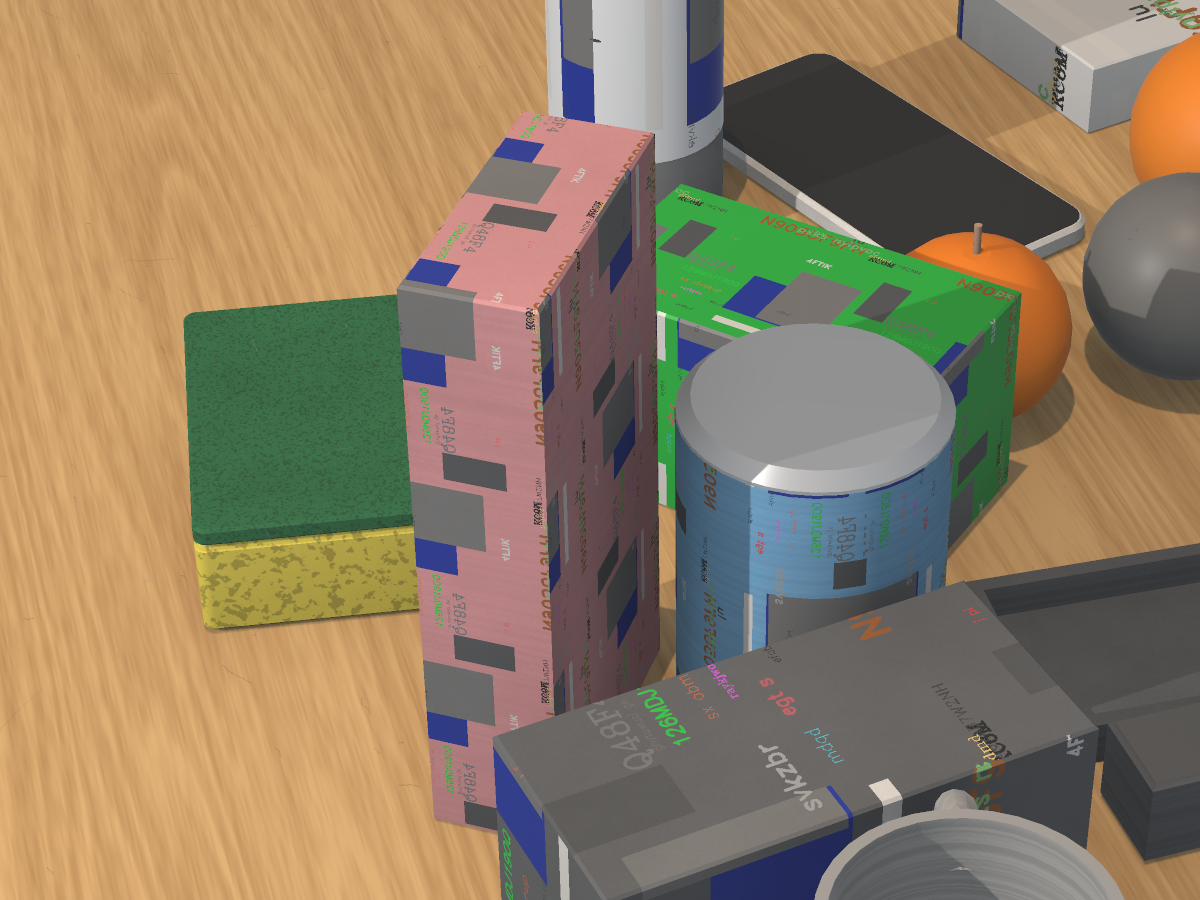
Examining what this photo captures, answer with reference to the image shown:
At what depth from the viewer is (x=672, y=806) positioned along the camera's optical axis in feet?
2.413

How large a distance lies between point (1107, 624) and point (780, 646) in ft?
0.501

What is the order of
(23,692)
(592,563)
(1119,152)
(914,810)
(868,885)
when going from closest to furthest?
(868,885) → (914,810) → (592,563) → (23,692) → (1119,152)

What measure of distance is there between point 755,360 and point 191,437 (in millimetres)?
192

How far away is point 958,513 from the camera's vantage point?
0.926m

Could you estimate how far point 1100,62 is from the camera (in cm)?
110.7

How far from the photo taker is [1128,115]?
112.6 cm

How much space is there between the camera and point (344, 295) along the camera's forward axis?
1046 millimetres

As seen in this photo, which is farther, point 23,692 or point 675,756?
point 23,692

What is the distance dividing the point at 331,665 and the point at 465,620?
11.1 cm

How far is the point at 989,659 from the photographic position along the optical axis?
2.546ft

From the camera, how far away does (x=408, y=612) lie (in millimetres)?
911

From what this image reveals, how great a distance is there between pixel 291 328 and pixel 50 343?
108 millimetres

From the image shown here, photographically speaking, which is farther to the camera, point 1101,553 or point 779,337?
point 1101,553

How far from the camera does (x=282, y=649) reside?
898mm

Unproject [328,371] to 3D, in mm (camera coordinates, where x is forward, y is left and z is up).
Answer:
(944, 83, 24)

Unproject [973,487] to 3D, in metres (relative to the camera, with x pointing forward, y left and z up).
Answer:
(0.930, -0.113, -0.011)
